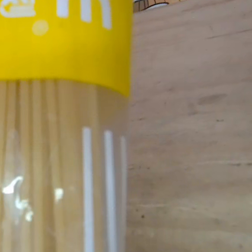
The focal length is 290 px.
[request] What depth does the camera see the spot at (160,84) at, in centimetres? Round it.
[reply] About 20 centimetres.
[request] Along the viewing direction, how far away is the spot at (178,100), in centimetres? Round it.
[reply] About 18 centimetres.
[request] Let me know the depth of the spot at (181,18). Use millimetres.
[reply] About 243 millimetres.
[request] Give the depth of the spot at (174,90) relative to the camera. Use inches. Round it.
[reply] About 8 inches.
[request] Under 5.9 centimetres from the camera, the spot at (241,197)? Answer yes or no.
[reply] No.
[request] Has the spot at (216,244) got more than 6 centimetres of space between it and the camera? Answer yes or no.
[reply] Yes.
